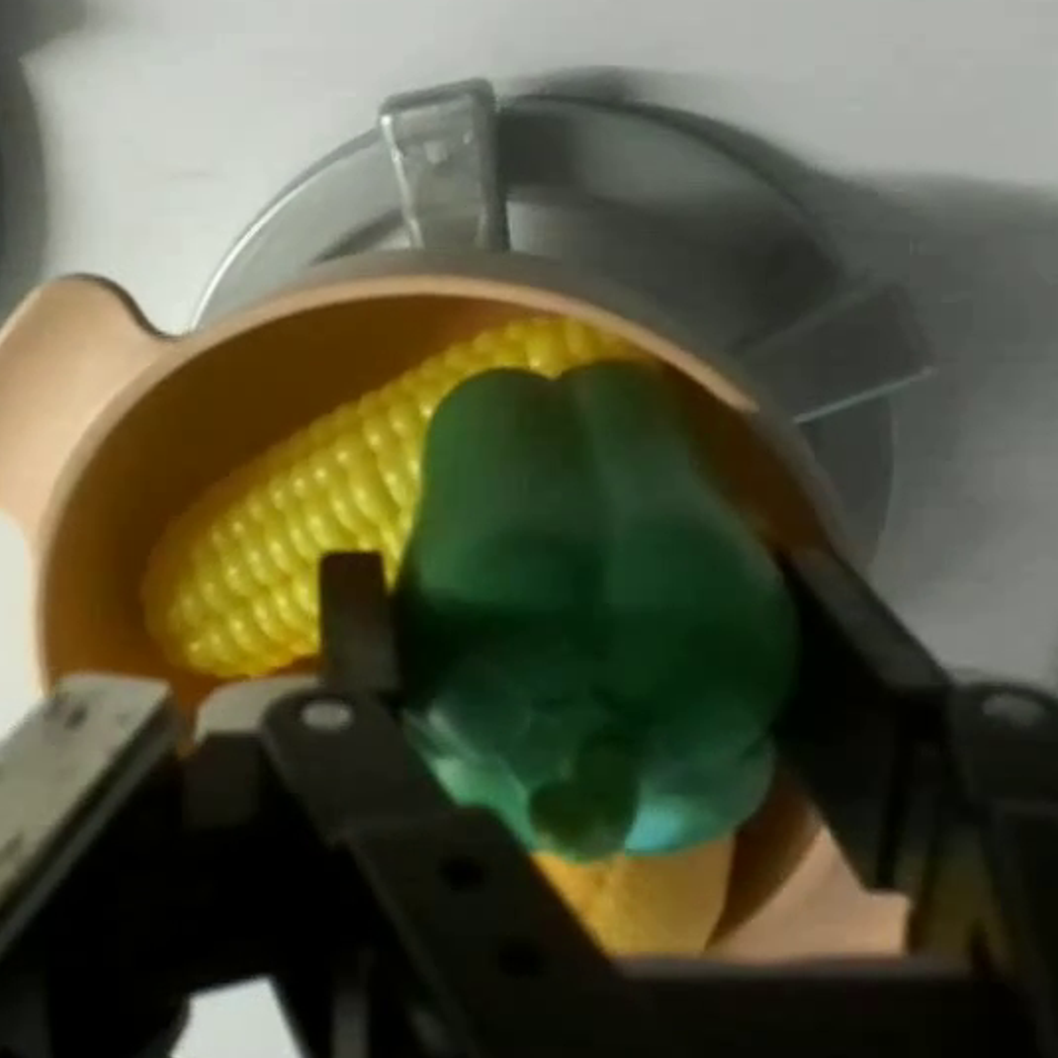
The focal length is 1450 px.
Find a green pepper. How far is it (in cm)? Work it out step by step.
Pixel: (590, 594)
Edges: (399, 624), (787, 598)
Span in the image = sqrt((787 - 399)^2 + (624 - 598)^2) = 389 px
True span: about 4.1 cm
Distance from the camera = focal length * true span / span in the image = 1450 * 4.1 / 389 = 15.3 cm
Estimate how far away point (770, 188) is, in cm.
24.0
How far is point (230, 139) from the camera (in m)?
0.262
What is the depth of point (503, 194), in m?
0.236
